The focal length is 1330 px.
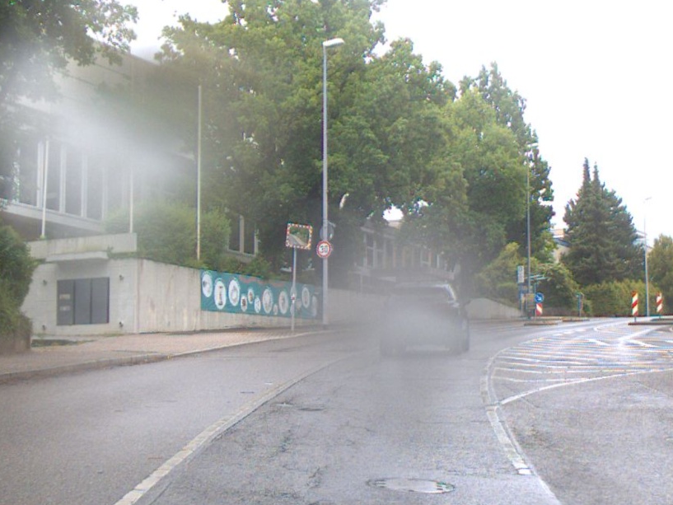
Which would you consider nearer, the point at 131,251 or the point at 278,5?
the point at 131,251

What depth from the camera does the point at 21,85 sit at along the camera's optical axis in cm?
2998

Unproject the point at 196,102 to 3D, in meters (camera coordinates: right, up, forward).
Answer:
(-5.63, 5.73, 53.68)

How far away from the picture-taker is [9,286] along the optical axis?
30454 millimetres

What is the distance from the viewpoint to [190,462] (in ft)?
38.6

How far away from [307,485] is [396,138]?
43285 mm

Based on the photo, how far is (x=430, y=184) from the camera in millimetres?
58622

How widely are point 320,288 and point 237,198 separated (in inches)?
262

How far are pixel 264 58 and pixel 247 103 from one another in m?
2.13

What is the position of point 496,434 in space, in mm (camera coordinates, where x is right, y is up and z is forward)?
(1766, -1919, 14651)

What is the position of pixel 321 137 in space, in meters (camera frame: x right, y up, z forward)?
(-0.64, 4.59, 56.12)

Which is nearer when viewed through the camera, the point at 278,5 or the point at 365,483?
the point at 365,483

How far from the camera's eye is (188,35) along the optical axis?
56.0 m

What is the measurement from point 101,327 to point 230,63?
13566mm

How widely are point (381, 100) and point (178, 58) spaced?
9.56m

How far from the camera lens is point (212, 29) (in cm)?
6207

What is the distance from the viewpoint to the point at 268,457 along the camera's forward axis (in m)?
12.4

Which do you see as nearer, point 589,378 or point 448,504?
point 448,504

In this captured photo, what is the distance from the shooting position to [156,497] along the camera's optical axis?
32.1 feet

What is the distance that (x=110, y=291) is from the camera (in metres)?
46.3

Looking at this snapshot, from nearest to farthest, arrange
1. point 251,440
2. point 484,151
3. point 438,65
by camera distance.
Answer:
point 251,440
point 438,65
point 484,151

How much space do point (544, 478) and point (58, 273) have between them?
1459 inches

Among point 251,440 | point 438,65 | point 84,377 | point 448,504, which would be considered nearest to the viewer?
point 448,504
